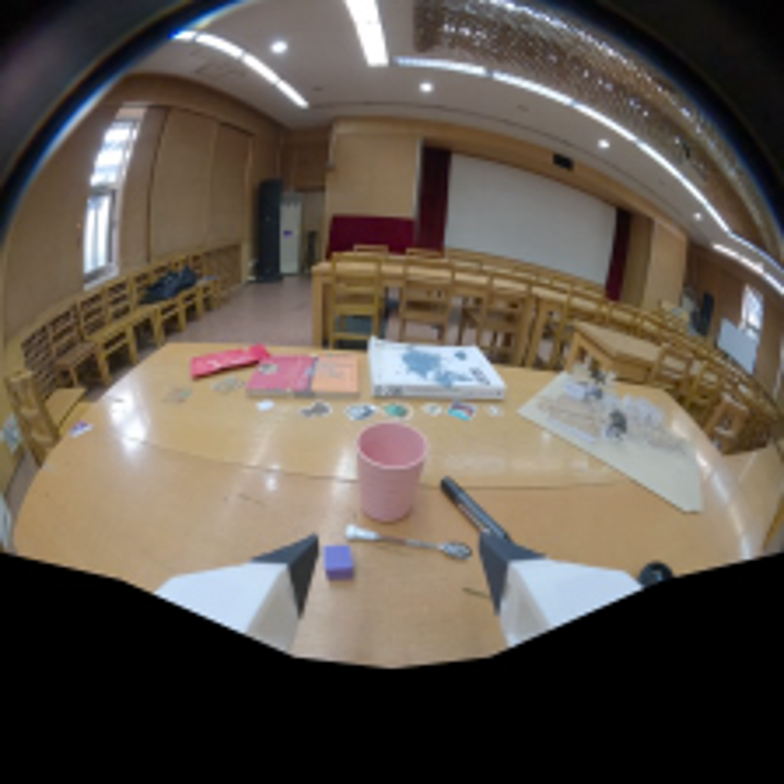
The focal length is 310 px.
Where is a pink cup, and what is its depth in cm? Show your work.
Pixel: (390, 456)
Endpoints: (392, 425), (392, 519)
Apparent span = 519 - 425 = 94 px
Physical span ≈ 11.5 cm
Distance from the camera = focal length * physical span / apparent span = 310 * 11.5 / 94 = 37.9 cm
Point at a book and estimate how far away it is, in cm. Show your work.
Pixel: (397, 369)
Endpoints: (374, 366), (502, 379)
Apparent span = sqrt((502 - 374)^2 + (379 - 366)^2) = 129 px
Physical span ≈ 28.5 cm
Distance from the camera = focal length * physical span / apparent span = 310 * 28.5 / 129 = 68.5 cm
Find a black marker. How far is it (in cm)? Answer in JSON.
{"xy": [453, 491], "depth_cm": 38.6}
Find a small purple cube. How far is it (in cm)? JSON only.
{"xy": [337, 561], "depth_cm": 27.2}
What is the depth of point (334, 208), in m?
5.107
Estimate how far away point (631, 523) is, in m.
0.340
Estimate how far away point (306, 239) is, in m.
5.781
